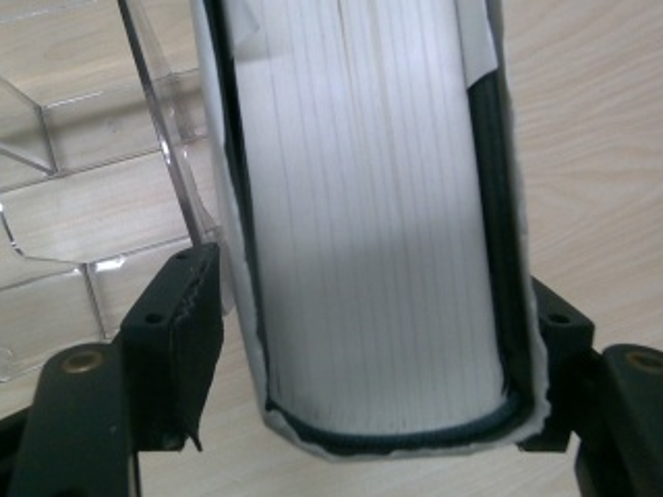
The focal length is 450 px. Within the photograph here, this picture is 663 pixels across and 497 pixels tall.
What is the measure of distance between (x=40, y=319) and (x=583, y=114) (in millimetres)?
363

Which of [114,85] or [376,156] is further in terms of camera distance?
[114,85]

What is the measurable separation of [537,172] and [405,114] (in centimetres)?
25.1

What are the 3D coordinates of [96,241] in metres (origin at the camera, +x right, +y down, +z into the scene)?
(-0.137, -0.004, 0.250)

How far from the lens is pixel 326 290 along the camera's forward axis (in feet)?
0.28

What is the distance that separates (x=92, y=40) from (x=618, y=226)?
1.157ft

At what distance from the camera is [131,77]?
256 mm

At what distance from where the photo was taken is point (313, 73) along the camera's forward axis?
0.272 ft

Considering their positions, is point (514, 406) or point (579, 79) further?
point (579, 79)

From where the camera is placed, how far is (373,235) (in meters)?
0.09

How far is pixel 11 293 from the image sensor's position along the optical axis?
9.45 inches

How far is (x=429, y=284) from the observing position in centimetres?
8.7

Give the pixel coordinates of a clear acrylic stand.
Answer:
(7, 208)

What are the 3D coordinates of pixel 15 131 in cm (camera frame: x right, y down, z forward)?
(-18.2, -6.7, 24.2)

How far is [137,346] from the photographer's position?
2.73 inches

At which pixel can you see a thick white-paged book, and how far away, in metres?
(376,208), 0.085 metres

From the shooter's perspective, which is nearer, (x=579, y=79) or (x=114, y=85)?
(x=114, y=85)

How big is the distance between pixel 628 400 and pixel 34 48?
1.023ft

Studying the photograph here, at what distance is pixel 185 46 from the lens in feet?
0.86
